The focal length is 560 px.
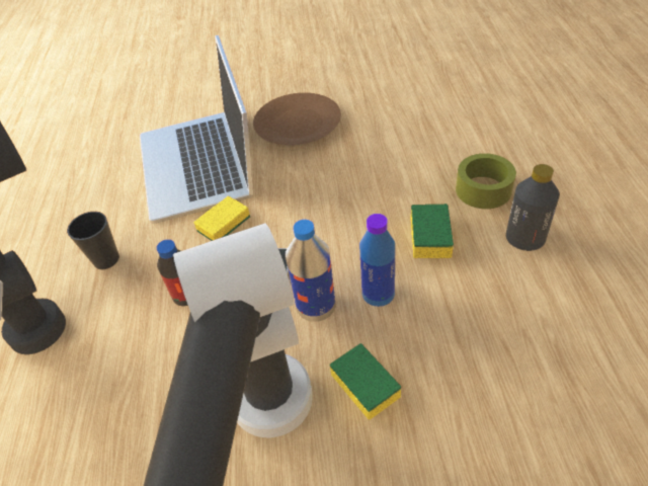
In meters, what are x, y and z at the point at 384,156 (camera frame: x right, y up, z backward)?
(0.126, 0.181, -1.178)

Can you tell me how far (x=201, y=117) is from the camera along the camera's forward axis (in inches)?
51.68

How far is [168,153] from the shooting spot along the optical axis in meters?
1.231

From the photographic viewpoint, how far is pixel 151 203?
112.4 cm

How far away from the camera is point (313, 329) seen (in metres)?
0.901

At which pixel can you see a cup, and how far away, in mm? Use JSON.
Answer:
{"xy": [96, 244], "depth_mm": 971}

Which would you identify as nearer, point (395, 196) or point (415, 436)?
point (415, 436)

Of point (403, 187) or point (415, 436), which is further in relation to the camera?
point (403, 187)

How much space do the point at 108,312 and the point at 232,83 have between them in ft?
1.562

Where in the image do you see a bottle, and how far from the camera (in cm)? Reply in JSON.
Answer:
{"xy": [378, 262], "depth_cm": 84.0}

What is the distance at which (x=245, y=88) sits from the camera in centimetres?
140.4

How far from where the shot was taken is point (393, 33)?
1.521m

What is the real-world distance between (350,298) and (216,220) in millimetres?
306

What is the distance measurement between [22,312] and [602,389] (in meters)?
0.873

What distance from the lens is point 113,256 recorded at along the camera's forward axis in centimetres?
102.1

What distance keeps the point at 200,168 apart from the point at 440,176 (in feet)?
1.635

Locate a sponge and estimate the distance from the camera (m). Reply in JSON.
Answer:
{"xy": [222, 219], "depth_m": 1.053}

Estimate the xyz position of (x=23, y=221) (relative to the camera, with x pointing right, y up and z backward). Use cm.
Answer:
(-62.3, 4.5, -113.8)

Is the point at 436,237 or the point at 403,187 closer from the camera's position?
the point at 436,237

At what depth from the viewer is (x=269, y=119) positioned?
1290 mm

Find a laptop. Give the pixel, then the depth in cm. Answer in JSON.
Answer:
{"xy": [199, 157], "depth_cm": 120.9}
